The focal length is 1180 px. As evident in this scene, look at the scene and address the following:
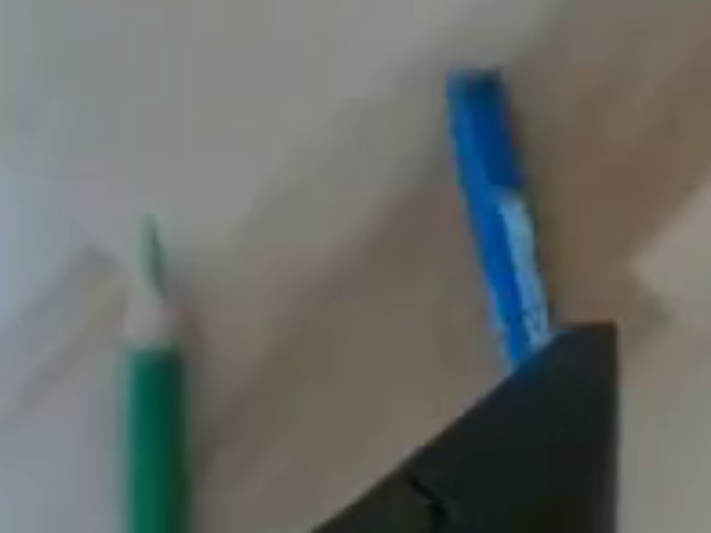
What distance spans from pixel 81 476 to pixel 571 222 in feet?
0.240

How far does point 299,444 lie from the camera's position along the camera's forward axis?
0.559ft

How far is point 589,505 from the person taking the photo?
8.6cm

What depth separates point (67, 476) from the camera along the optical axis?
0.172 m

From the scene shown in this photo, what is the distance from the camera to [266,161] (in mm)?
164

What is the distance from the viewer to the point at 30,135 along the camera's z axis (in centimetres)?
16.5

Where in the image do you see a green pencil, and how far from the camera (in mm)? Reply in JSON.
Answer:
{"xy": [150, 440], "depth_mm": 169}

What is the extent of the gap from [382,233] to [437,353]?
1.8 cm

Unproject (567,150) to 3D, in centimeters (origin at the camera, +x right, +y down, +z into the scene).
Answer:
(2.9, -1.6, 16.3)

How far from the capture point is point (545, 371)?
0.092 meters

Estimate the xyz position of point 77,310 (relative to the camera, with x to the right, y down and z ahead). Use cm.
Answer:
(-3.5, 0.5, 16.8)

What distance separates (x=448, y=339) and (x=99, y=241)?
0.047 m

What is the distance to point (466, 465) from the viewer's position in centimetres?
7.6

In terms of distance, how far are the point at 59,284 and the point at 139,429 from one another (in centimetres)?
2.2

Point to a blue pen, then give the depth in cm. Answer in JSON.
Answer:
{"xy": [495, 208], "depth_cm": 16.1}

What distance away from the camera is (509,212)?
161mm
